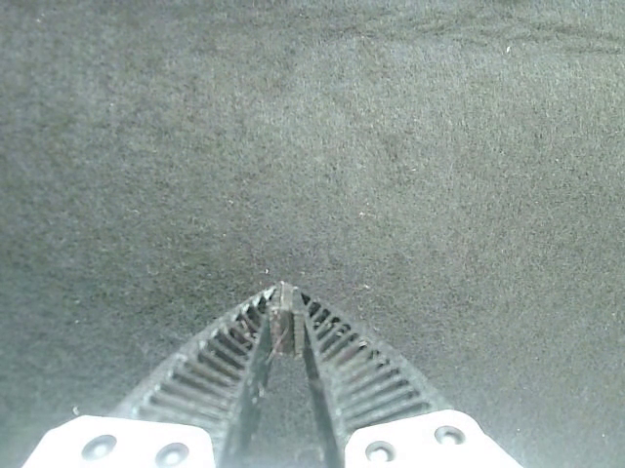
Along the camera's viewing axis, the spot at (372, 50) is 18cm out.
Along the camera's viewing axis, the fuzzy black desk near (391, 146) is 17cm out.
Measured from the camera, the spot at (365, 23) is 18cm away.
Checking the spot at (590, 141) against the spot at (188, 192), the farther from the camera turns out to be the spot at (590, 141).
